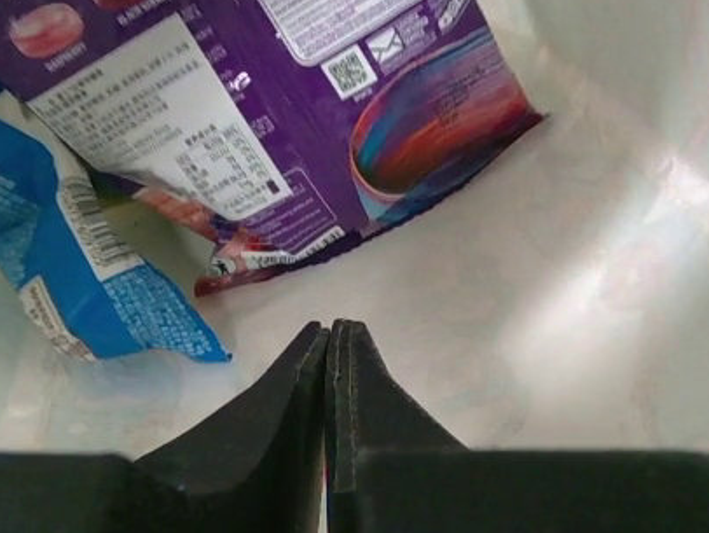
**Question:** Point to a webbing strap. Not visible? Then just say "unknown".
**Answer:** unknown

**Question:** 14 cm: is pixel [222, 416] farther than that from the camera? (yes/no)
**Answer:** No.

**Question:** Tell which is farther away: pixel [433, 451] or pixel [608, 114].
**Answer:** The more distant is pixel [608, 114].

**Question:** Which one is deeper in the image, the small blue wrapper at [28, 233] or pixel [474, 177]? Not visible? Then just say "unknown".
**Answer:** Pixel [474, 177] is deeper.

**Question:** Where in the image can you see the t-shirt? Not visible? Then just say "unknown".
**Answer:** unknown

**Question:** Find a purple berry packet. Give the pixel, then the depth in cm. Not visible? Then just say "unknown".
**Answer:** [220, 16], 19.2 cm

